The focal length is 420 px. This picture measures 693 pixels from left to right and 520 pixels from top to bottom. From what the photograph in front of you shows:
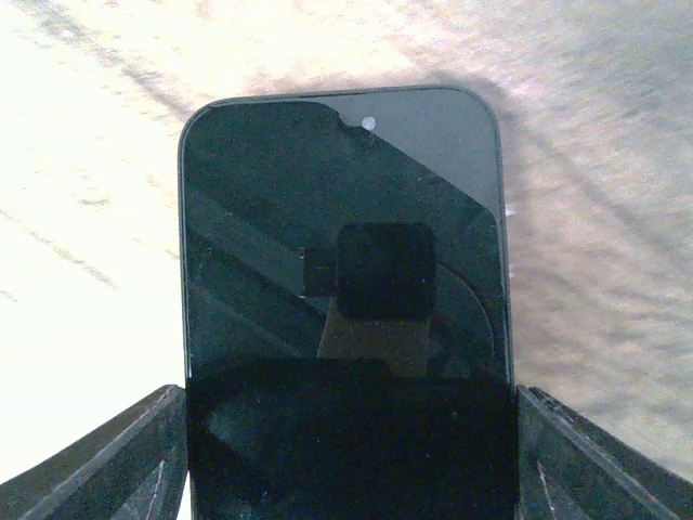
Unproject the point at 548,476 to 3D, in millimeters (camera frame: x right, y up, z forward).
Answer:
(38, -40, 78)

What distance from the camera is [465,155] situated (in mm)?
91

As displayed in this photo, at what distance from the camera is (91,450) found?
64 mm

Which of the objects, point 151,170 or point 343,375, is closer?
point 343,375

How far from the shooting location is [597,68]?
0.099 m

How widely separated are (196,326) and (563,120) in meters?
0.098

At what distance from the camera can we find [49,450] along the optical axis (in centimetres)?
11.1

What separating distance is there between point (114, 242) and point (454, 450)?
9.8 cm

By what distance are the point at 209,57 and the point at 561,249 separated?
0.101 metres

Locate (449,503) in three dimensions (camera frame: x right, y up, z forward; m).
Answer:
(0.022, -0.051, 0.088)

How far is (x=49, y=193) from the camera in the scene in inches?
4.50

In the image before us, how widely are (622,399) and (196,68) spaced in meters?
0.132

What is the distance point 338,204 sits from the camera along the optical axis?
9.2 cm

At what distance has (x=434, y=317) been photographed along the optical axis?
0.295 feet

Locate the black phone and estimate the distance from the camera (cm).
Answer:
[344, 249], 9.2 cm

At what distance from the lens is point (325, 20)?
0.107 metres
